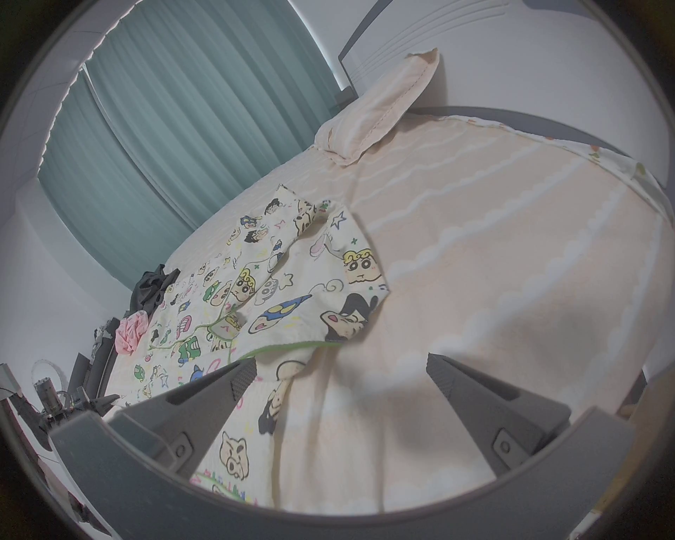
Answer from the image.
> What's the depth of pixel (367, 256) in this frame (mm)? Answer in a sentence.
The distance between the lens and pixel (367, 256) is 172 mm.
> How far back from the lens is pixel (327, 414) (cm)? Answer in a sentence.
In this image, the depth of pixel (327, 414) is roughly 10.6 cm.
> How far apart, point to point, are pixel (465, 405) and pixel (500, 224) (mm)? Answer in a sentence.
In the real scene, pixel (465, 405) and pixel (500, 224) are separated by 163 mm, point to point.
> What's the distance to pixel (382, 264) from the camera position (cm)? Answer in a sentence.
Along the camera's viewing axis, pixel (382, 264) is 17.2 cm out.
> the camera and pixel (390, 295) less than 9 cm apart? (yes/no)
no
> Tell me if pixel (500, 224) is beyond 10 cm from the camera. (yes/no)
yes
